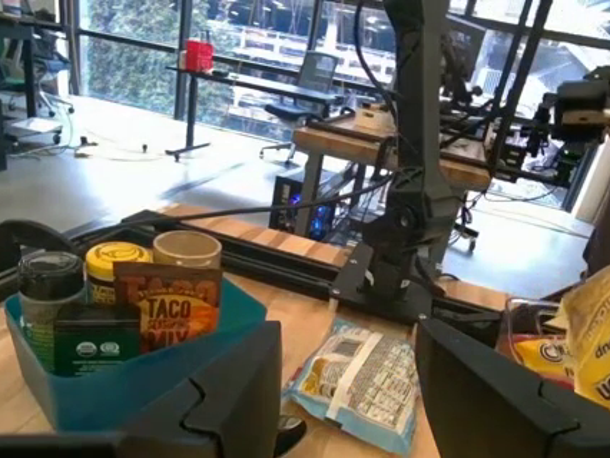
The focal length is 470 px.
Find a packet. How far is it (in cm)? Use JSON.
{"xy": [354, 385], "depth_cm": 38.9}
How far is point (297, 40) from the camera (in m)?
4.43
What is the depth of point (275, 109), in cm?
463.9
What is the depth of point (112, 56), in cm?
506.3
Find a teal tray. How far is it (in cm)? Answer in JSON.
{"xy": [89, 402], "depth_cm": 31.8}
